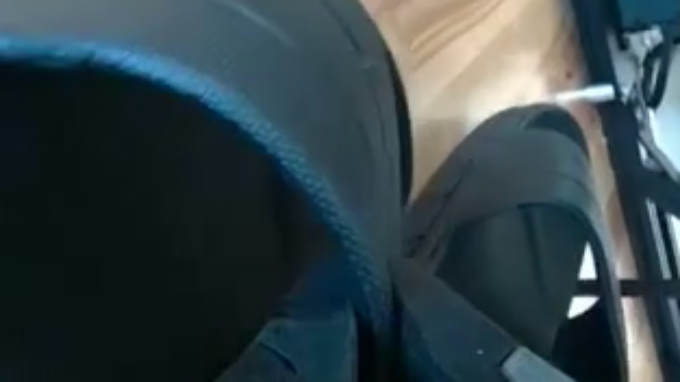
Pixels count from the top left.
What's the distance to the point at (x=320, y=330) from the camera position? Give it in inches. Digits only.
3.0
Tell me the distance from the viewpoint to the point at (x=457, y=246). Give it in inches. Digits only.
10.2
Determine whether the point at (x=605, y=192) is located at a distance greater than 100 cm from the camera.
No.
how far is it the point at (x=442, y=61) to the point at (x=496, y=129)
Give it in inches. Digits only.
1.6
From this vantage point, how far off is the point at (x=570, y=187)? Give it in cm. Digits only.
30.0
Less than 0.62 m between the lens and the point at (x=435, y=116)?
Yes.
